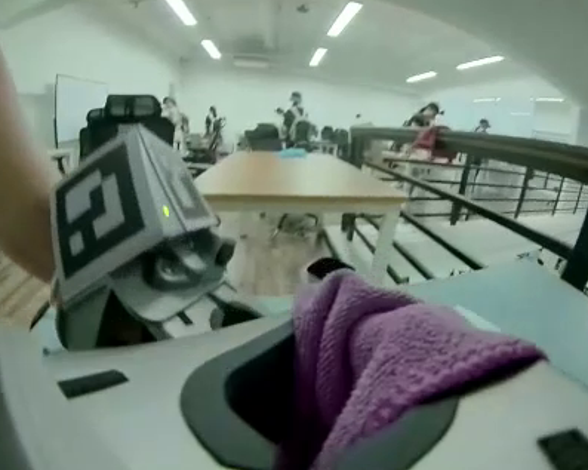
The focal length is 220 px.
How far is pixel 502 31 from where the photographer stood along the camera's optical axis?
3.358 ft

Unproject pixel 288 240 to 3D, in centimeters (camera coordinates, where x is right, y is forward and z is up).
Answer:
(-5.4, 202.6, -5.4)

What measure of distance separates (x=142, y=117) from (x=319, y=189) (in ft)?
2.952

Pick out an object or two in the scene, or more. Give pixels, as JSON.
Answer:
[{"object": "cloth", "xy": [390, 365]}]

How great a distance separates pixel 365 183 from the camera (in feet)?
2.974

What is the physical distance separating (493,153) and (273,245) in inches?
67.06

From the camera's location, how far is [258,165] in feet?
3.867

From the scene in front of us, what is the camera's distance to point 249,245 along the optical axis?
6.370 ft

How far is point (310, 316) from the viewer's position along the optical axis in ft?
0.290

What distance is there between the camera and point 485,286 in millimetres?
273

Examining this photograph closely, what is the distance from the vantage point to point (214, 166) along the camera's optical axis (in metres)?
1.066

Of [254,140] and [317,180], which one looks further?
[254,140]

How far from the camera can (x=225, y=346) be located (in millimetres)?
76

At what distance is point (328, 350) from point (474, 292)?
311 mm

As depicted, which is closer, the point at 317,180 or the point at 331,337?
the point at 331,337

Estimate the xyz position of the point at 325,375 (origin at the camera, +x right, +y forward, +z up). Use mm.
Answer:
(10, 80, -54)

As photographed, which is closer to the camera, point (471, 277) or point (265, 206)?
point (471, 277)

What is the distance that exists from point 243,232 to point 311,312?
2.120 m
